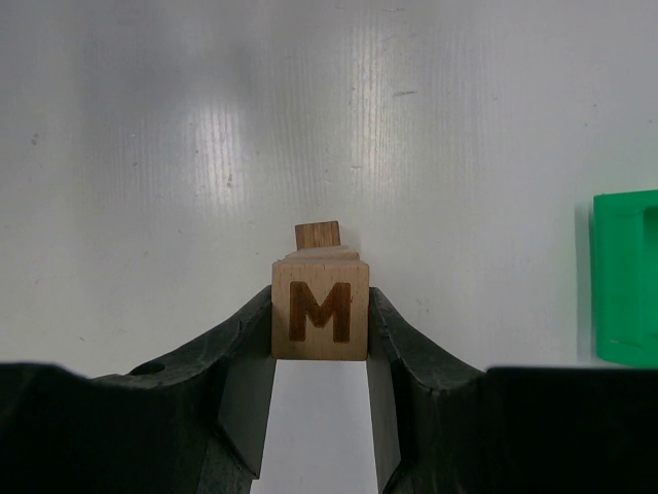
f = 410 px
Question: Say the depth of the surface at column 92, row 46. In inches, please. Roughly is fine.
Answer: Estimated at 12 in.

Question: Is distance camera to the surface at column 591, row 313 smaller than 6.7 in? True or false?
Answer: false

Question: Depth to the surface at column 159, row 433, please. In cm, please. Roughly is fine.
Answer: The depth is 5 cm.

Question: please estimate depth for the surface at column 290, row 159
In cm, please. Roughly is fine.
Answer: Somewhere near 32 cm.

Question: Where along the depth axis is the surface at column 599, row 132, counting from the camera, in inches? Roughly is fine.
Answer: Its depth is about 12 in.

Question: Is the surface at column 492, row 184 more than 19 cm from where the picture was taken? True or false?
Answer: true

